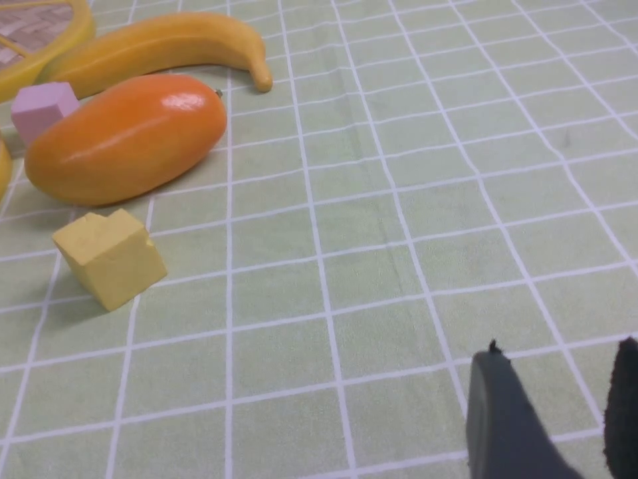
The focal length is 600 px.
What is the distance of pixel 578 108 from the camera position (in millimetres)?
377

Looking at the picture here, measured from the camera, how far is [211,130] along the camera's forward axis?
369 mm

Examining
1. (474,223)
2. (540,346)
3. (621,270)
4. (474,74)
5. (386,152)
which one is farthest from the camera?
(474,74)

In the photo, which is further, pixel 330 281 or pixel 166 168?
pixel 166 168

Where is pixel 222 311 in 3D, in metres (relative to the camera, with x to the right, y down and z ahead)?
(-0.048, 0.036, 0.296)

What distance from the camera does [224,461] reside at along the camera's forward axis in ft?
0.781

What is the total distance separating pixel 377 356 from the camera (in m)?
0.264

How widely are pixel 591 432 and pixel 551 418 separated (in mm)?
14

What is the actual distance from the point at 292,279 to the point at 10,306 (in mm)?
150

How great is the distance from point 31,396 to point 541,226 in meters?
0.258

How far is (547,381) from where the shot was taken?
0.243 meters

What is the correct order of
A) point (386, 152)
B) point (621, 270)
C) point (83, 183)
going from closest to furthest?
point (621, 270) < point (83, 183) < point (386, 152)

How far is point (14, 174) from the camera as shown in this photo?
1.353 feet

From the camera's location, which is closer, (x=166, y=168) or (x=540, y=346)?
(x=540, y=346)

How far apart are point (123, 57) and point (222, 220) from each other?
0.668ft

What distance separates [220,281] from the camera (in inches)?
12.28

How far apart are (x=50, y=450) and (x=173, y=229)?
137 mm

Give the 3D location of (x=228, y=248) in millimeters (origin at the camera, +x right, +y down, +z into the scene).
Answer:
(-49, 5, 330)

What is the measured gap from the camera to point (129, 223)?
0.985 ft

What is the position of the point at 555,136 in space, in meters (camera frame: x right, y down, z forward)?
(0.140, -0.061, 0.360)

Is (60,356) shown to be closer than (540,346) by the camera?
No

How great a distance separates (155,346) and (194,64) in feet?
0.915

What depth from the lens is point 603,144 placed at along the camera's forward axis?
1.141 feet
